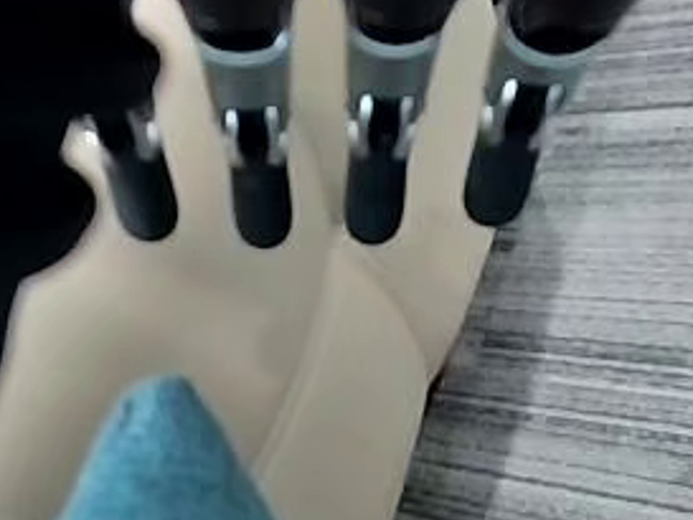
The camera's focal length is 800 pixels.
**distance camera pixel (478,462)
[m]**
0.502 m.

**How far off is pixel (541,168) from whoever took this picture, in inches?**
24.9 in.

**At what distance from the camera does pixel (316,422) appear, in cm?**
38.4 cm.

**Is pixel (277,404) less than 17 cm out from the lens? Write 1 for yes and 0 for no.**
0

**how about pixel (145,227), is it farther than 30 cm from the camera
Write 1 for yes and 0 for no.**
0

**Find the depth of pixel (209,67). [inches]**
5.8 in.

